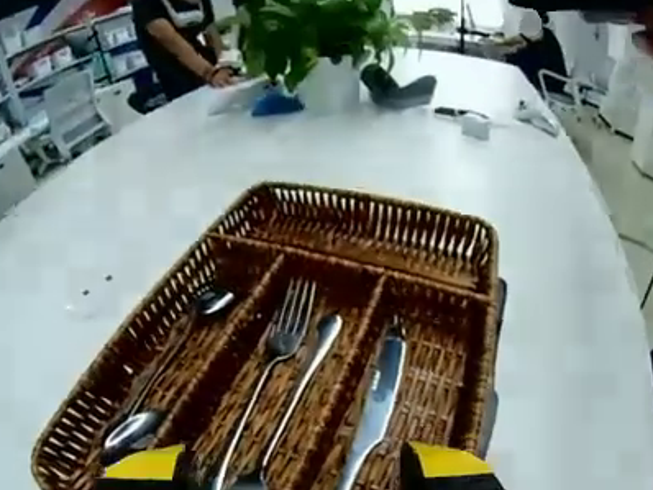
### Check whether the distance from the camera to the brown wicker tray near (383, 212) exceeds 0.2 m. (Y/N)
Y

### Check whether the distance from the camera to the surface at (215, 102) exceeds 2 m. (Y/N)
N

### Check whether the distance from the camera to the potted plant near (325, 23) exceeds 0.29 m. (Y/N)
Y

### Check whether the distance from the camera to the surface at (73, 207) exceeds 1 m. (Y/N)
N

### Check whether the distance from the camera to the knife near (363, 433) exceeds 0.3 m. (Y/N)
N

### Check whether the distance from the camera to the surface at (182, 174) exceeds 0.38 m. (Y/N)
Y

